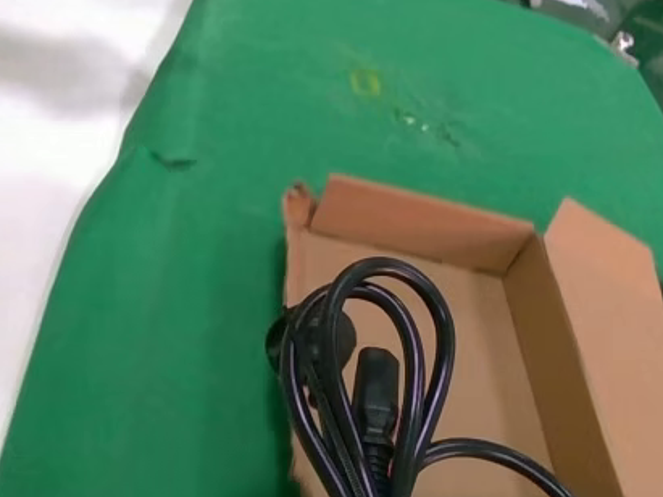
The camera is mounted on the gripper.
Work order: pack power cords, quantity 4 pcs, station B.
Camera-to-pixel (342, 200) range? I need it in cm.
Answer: Roughly 47.1 centimetres from the viewpoint.
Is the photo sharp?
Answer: No, slightly soft and blurry.
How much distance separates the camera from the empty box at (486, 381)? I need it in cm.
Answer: Depth: 45.2 centimetres.
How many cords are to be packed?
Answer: The work order calls for 4 pcs.
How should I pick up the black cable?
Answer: Grip the coiled bundle as a whole so the loops stay together and don't snag on the cardboard.
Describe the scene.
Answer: An open brown cardboard box sits on a green surface, with a coiled black cable with a connector in front of or above it. A white area is visible along the left side.
